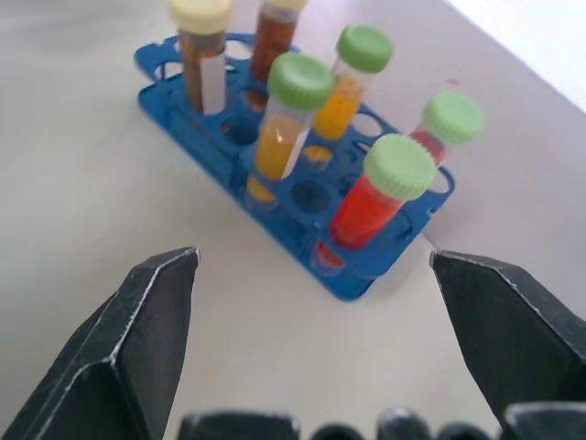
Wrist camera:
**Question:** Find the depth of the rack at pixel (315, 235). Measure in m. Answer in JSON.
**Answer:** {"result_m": 0.232}

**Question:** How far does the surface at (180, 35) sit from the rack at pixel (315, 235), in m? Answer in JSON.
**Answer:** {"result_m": 0.147}

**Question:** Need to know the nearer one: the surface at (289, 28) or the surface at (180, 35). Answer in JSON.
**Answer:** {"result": "surface at (180, 35)"}

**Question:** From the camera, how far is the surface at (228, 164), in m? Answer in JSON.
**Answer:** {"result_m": 0.268}

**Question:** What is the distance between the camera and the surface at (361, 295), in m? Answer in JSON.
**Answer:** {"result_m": 0.264}

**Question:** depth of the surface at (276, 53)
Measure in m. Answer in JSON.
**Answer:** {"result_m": 0.265}

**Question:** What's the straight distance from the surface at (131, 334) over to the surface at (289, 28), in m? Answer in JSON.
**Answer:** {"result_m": 0.249}

